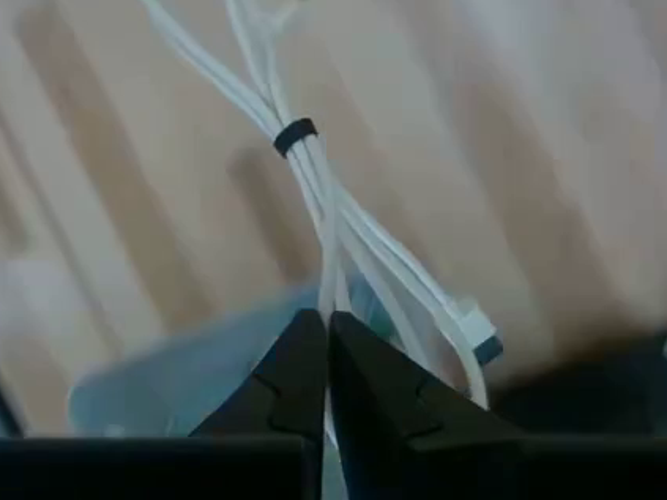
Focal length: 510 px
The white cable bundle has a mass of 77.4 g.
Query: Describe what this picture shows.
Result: A dark gripper holds a bundle of white cables fastened with a black band, above a wooden surface with a translucent container on it.
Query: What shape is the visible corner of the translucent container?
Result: Rounded
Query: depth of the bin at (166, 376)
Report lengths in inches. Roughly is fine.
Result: 13 inches.
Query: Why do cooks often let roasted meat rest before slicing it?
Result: Resting helps the meat keep more of its juices when it is cut.
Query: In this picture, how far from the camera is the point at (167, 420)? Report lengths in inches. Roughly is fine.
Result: 14 inches.
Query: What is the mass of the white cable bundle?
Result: 77.4 g
